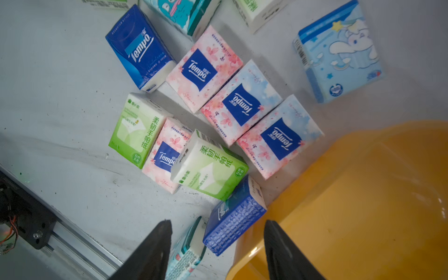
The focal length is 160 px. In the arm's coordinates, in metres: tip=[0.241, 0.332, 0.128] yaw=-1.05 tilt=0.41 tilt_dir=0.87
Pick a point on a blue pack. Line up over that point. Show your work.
Blue pack: pixel (233, 215)
Going straight down, the gripper lands at: (230, 182)
Gap right in the image ≈ 0.006 m
Gap up in the image ≈ -0.025 m
Image right, in the arm's axes = (cos(yaw), sin(yaw)) = (cos(-1.05), sin(-1.05)) = (0.498, -0.867)
Image up, in the arm's axes = (-sin(yaw), cos(yaw)) = (0.867, 0.498)
Move = gap right × image right + gap up × image up = 0.006 × (0.498, -0.867) + (-0.025) × (0.867, 0.498) = (-0.019, -0.018) m
Goal = tip + move = (0.241, 0.332) + (-0.019, -0.018) = (0.222, 0.314) m
Length of the move = √((-0.019)² + (-0.018)²) = 0.026 m
Already lined up (within 0.02 m)? 0.026 ≥ 0.02, so no
